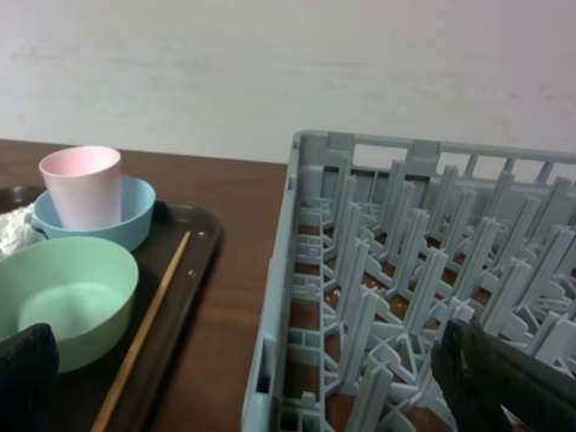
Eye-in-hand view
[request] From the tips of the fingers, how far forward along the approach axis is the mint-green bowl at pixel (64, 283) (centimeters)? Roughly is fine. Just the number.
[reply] 21
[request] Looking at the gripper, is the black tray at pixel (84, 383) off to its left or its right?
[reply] left
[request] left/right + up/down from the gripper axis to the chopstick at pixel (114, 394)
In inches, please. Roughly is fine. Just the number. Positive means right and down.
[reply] -3, 6
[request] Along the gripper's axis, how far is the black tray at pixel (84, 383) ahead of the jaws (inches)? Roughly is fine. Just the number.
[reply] 5
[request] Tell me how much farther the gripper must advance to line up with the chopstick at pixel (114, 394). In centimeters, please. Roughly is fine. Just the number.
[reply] 11
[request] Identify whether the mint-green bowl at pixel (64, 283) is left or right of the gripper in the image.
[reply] left
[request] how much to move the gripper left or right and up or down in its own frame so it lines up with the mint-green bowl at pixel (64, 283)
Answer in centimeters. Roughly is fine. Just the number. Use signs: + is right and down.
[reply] -16, 13
